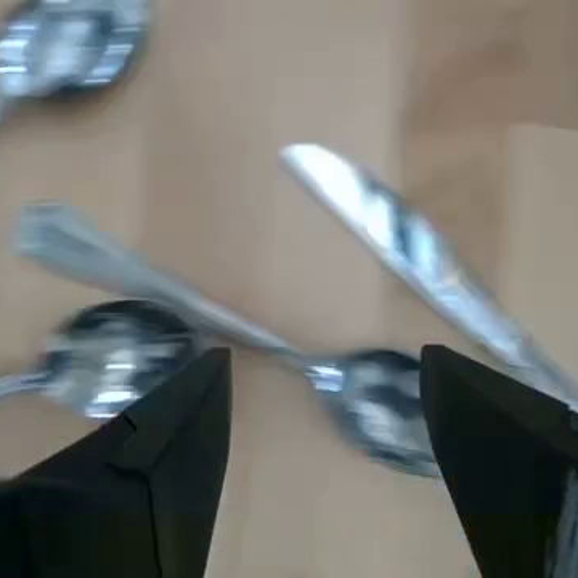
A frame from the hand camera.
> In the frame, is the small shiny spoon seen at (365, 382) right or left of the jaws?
right
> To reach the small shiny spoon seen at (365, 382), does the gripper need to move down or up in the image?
down
